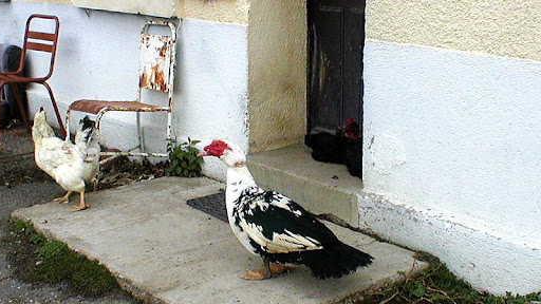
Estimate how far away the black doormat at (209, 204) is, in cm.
531.6
